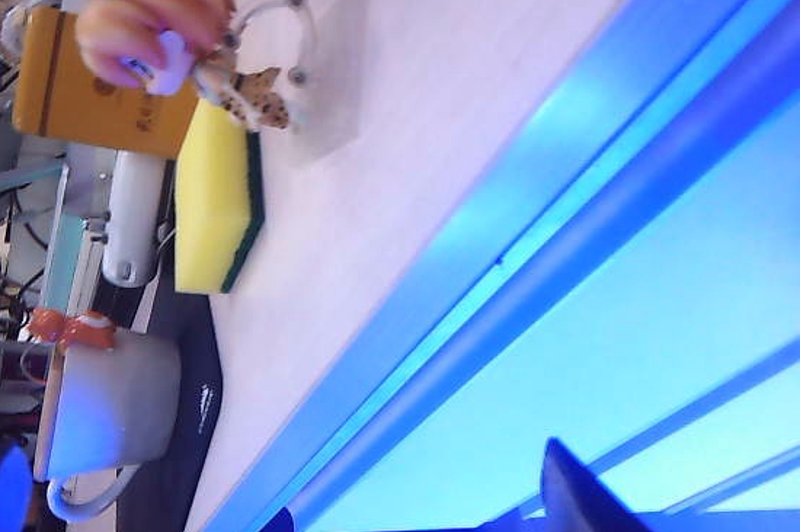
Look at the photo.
How far apart sideways are the gripper tips and the sponge, and in what direction?
1: left: 5.9 centimetres 2: right: 5.9 centimetres
1
Sideways, where's the white cup compared to the fingertips?
1: left: 14.1 centimetres 2: right: 14.1 centimetres
1
How far must the end effector move forward until its tips are level with the sponge?
1: 32.3 centimetres 2: 22.6 centimetres
2
Would the gripper still be short of the white cup after advancing 9.3 centimetres in the direction it points?
1: Yes 2: No
1
